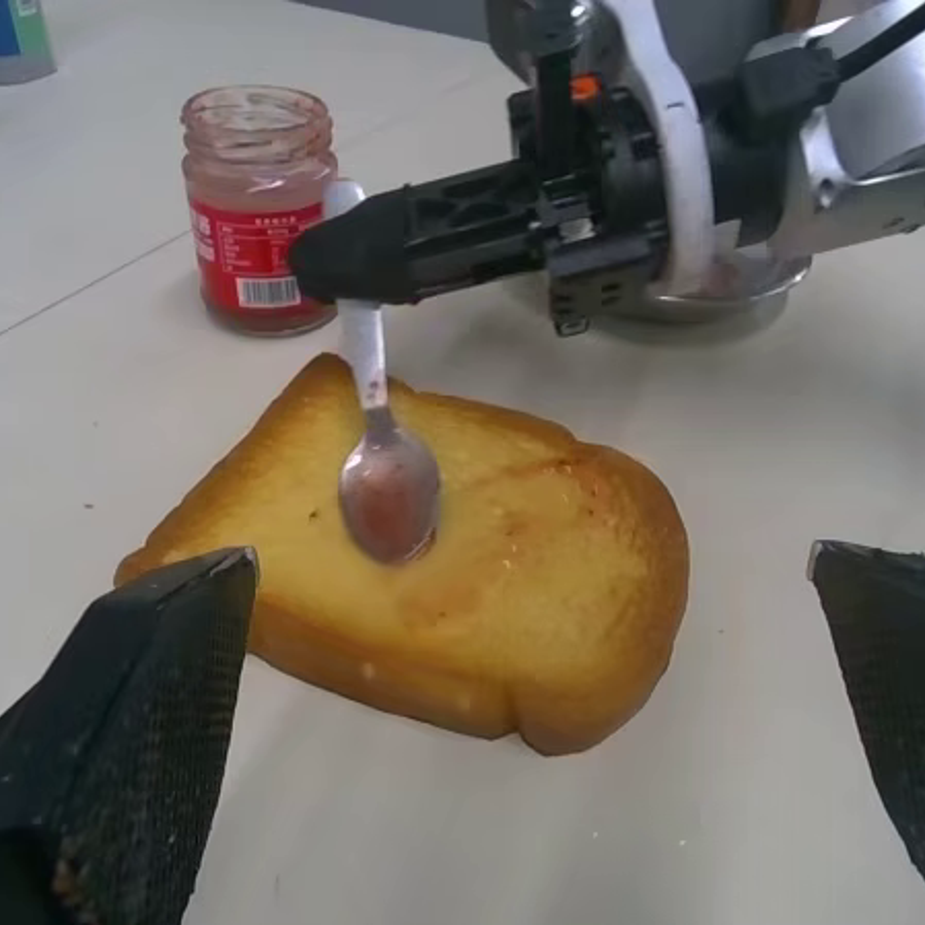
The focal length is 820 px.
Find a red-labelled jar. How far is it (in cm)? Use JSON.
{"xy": [256, 165], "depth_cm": 28.6}
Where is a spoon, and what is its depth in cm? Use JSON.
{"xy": [390, 474], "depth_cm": 22.2}
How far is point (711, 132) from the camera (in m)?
0.217
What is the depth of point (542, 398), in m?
0.320
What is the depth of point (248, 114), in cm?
30.7
